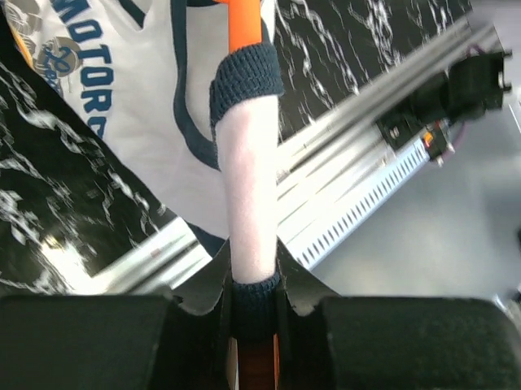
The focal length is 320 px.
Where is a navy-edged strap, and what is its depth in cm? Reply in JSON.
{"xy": [254, 301], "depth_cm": 8.9}
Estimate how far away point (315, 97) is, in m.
0.486
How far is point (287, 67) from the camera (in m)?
0.468
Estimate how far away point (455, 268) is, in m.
0.595
